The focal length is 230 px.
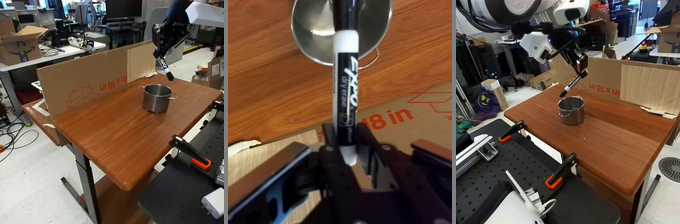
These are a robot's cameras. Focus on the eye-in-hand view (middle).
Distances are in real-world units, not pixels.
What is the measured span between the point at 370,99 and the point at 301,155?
30.0 cm

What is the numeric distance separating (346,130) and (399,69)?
0.820ft

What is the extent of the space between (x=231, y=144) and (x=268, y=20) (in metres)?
0.246

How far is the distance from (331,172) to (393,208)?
27 mm

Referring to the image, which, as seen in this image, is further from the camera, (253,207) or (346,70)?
(346,70)

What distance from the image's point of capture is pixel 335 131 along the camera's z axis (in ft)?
0.513

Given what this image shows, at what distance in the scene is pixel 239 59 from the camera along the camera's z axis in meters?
0.295

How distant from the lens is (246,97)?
0.341m

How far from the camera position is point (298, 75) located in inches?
13.26

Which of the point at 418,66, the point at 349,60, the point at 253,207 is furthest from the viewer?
the point at 418,66

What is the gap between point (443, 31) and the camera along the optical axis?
34.3 centimetres

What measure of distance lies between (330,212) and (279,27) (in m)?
0.254

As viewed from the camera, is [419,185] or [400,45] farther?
[400,45]

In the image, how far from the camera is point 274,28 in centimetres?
28.0

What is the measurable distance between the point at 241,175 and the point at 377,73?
0.291m

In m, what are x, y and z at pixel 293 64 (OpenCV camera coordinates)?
(-0.067, -0.068, 0.322)

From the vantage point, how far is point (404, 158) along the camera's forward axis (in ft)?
0.403

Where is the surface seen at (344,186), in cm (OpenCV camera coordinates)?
(0.1, 2.9, 9.0)

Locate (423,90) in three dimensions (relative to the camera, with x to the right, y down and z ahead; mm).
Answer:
(140, -37, 415)

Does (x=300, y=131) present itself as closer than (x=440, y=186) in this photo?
No

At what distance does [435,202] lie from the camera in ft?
0.271

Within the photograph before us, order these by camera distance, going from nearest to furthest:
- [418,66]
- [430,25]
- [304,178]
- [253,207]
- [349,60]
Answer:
[253,207], [304,178], [349,60], [430,25], [418,66]

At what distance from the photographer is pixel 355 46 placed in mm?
146
